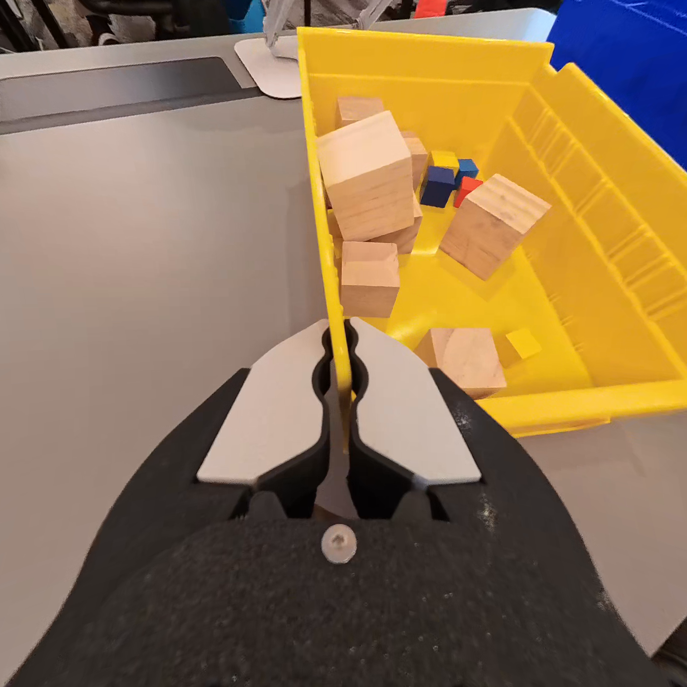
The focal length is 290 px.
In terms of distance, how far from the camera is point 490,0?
6.967 ft

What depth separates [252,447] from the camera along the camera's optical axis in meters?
0.069

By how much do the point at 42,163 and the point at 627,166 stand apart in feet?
1.581

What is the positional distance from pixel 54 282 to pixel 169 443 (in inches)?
9.38

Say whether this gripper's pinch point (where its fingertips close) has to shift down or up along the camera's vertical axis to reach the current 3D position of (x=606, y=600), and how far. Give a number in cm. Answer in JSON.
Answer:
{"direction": "down", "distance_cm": 5.1}

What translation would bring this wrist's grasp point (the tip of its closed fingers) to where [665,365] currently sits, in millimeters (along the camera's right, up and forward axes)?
(192, -23, 28)

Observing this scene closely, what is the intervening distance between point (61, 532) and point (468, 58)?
42.6cm

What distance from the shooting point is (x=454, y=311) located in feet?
0.757

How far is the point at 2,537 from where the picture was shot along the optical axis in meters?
0.147

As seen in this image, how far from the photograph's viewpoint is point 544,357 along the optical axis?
0.218 meters

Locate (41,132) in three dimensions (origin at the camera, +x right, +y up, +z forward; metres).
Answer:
(-0.307, 0.214, 0.294)

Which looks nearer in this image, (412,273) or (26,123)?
(412,273)

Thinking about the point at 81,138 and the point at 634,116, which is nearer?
the point at 81,138

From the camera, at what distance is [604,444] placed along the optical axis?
19.3cm

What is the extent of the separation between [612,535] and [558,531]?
0.181 meters

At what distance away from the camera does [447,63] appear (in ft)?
0.787

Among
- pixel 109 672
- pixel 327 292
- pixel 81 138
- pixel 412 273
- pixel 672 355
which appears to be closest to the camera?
pixel 109 672

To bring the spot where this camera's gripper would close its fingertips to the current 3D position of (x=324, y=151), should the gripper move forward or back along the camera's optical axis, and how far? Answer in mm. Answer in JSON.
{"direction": "forward", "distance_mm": 37}

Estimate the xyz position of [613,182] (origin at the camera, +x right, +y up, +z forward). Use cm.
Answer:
(18.4, 11.0, 19.6)

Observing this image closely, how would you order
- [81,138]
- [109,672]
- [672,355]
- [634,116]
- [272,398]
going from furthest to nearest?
1. [634,116]
2. [81,138]
3. [672,355]
4. [272,398]
5. [109,672]

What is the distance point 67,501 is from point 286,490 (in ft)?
0.556

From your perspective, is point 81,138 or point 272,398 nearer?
point 272,398

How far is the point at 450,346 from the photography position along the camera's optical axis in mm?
172

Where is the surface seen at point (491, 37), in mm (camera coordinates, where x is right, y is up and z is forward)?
(261, 540, 509)

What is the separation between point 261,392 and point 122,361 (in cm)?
16.4

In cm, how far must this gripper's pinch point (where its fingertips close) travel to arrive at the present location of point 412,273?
12.8

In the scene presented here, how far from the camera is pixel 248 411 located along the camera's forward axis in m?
0.079
